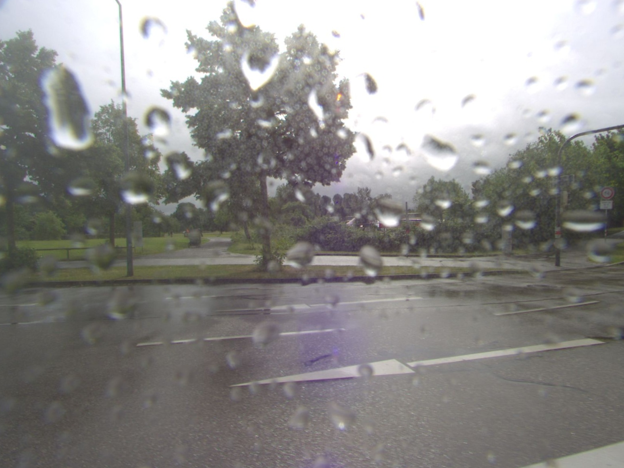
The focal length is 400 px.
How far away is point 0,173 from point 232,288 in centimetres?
976

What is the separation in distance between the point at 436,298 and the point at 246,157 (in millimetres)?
9351

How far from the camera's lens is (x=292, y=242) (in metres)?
31.1

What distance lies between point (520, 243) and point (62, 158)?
27.4 m

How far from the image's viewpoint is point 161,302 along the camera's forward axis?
9.42 metres

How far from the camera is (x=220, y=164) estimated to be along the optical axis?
15.6 metres

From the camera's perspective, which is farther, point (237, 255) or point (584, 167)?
point (584, 167)

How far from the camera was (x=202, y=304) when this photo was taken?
8.89 m

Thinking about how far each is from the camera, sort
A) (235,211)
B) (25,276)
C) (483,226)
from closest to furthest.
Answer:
(25,276) < (483,226) < (235,211)

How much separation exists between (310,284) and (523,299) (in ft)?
21.6

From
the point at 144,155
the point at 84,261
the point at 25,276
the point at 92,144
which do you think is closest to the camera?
the point at 25,276

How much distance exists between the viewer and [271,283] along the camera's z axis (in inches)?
522

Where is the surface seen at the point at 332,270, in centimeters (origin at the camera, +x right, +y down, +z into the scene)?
(83, 140, 1564)

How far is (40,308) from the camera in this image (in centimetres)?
892

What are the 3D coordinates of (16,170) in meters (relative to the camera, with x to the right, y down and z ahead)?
(-11.28, -2.31, 15.81)

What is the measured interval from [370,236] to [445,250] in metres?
4.97

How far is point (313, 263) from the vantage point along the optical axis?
60.1 ft

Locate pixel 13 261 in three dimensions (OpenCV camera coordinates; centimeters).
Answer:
(-1149, 103, 1591)

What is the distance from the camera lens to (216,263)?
1855cm

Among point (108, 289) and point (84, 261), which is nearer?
point (108, 289)

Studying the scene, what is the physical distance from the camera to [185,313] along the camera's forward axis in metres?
7.99

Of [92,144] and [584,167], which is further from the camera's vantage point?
[584,167]

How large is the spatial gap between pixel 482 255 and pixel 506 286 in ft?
32.8
